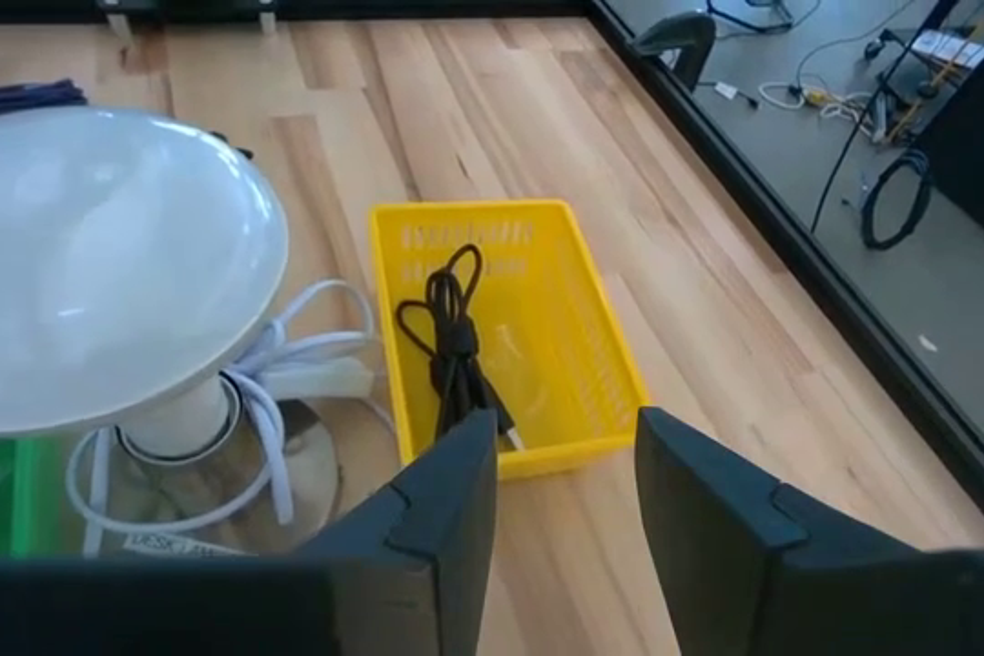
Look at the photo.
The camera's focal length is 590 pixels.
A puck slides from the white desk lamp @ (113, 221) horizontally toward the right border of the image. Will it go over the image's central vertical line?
yes
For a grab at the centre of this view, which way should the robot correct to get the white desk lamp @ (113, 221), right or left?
left
